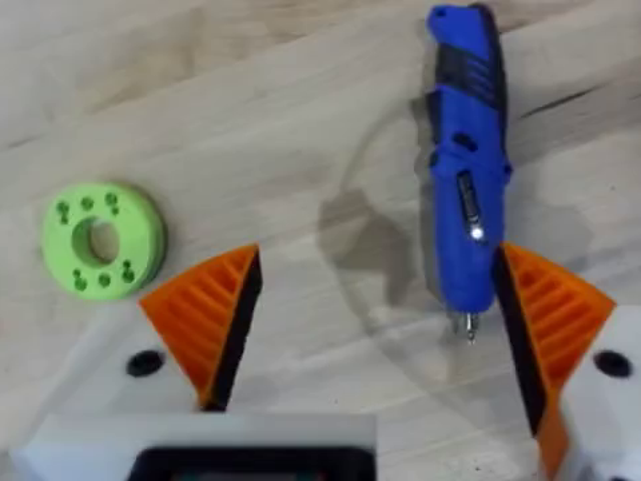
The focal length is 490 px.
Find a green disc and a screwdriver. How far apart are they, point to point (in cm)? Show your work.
Green disc: at (103, 241), depth ≈ 38.0 cm
Screwdriver: at (469, 159), depth ≈ 31.5 cm
Offset across the image ≈ 27.6 cm
Depth offset = 38.0 - 31.5 = 6.5 cm
Straight-line distance = √(offset across the image² + depth offset²) = √(27.6² + 6.5²) = 28.4 cm
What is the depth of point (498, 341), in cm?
36.6
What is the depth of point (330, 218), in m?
0.37
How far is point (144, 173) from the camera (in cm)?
37.5
